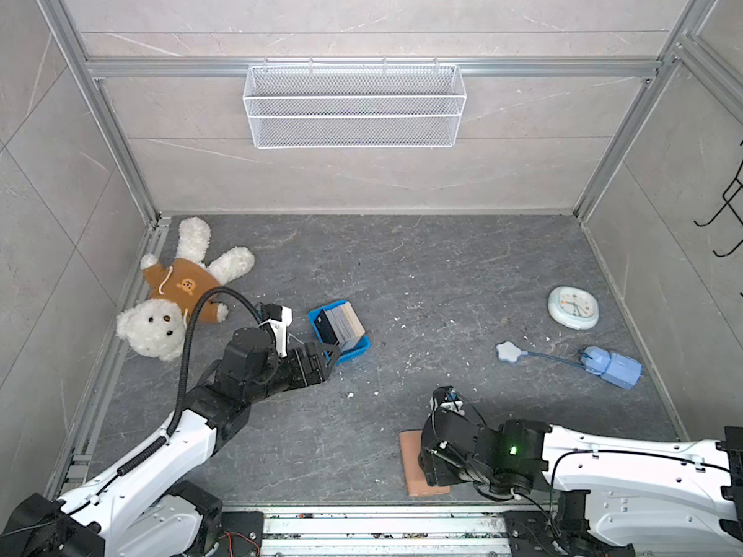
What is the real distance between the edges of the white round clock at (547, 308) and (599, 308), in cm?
12.0
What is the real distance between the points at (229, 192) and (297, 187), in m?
0.187
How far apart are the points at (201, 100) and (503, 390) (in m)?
0.899
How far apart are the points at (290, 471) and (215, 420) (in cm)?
30.3
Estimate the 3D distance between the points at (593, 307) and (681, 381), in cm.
21.4
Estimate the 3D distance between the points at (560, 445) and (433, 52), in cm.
75.5
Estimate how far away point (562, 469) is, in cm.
52.8
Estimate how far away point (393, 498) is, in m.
0.792
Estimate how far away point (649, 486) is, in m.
0.481
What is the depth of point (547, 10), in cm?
86.9
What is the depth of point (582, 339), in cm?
99.6
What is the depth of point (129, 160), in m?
1.104
